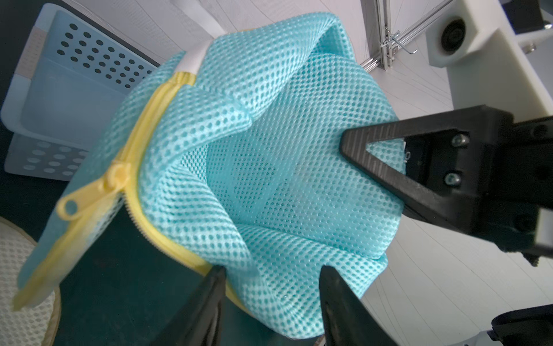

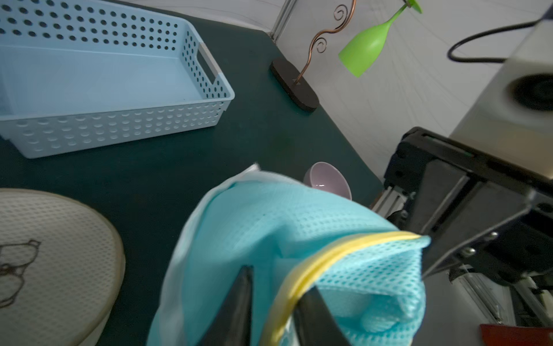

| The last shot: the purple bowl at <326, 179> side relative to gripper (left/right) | right |
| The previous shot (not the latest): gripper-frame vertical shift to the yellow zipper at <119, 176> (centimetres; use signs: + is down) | -5.2 |
